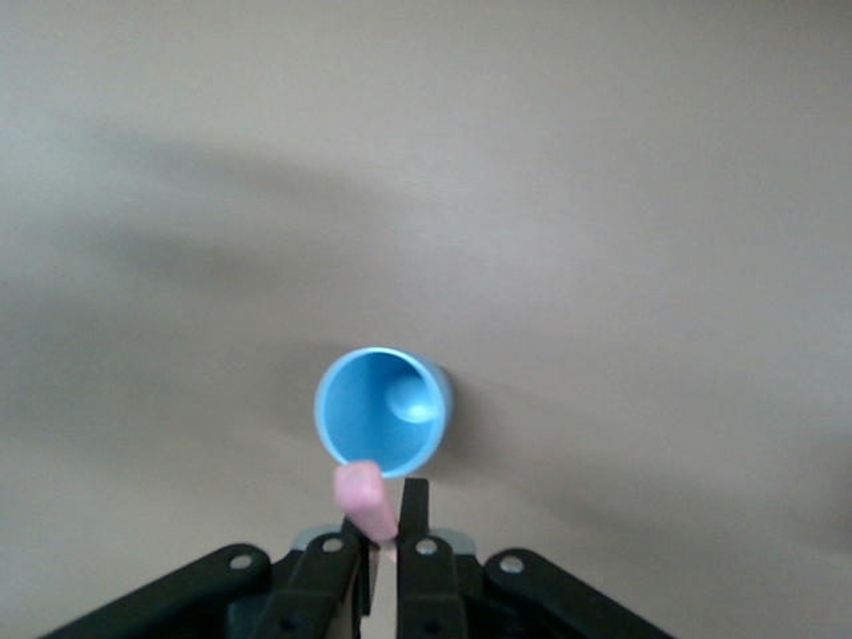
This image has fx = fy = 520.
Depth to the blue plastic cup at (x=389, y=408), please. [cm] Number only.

40

